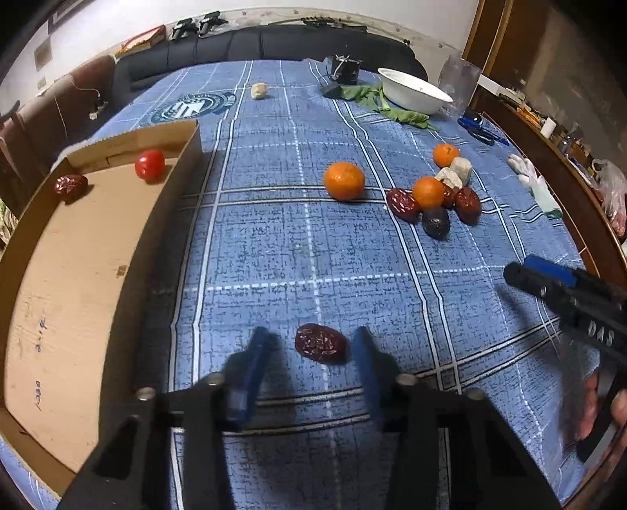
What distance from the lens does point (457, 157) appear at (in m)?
0.210

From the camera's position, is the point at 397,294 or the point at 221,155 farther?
the point at 221,155

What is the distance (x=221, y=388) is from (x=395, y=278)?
12.4 cm

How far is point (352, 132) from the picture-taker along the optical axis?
245 mm

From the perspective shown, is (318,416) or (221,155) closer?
(318,416)

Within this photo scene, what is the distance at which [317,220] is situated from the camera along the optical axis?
0.170 meters

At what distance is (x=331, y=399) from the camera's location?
11.1 cm

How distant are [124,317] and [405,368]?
153 mm

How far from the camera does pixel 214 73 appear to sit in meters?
0.362

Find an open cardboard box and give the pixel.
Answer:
[78, 283]

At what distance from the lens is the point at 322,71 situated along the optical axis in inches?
15.88

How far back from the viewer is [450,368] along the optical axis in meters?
0.123

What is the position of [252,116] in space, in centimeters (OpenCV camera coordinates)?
(-7.0, -19.0, 24.9)

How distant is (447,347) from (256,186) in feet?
0.599

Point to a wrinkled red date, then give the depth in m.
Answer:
[320,344], 0.113 m

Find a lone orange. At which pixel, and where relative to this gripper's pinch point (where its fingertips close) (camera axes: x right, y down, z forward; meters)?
(344, 181), offset (0.026, -0.100, 0.037)

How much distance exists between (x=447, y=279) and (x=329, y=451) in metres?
0.139

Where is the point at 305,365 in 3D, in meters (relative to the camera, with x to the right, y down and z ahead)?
(-0.002, 0.049, 0.119)

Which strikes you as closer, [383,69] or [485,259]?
[485,259]

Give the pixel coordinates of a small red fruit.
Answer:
(150, 165)

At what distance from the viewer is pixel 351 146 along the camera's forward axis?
228mm
